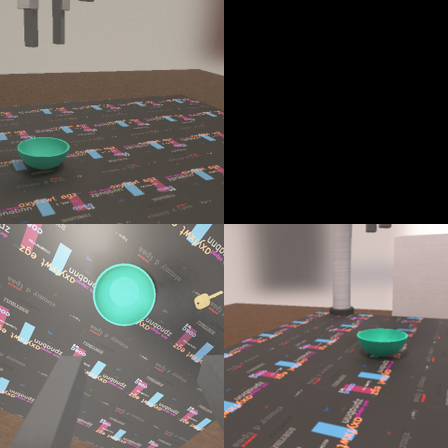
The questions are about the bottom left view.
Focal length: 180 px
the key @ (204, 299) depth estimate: 31.1cm
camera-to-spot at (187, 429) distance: 47.6cm
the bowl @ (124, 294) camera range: 31.7cm
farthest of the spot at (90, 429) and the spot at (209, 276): the spot at (90, 429)
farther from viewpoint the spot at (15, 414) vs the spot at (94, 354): the spot at (15, 414)
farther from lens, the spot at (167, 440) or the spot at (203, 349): the spot at (167, 440)
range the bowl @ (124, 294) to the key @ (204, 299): 14.8cm
